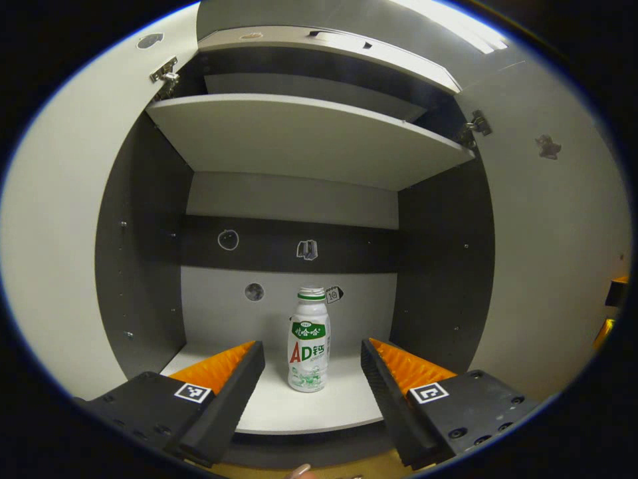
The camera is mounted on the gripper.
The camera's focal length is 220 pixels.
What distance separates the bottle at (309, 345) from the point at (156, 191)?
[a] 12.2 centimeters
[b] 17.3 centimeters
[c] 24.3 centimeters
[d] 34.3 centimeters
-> d
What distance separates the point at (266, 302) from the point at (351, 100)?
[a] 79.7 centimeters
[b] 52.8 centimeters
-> b
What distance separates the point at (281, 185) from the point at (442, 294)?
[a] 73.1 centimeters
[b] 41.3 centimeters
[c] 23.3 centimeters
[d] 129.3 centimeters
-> b
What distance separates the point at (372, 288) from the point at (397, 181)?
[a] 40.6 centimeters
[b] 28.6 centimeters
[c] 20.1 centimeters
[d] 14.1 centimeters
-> b
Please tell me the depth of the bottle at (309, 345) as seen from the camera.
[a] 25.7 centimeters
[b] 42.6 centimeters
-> a
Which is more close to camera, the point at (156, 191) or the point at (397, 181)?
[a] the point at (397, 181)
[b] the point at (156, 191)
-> b
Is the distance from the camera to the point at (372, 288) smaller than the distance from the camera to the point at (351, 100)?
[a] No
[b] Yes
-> a
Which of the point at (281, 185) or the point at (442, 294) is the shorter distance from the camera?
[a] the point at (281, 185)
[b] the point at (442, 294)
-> b
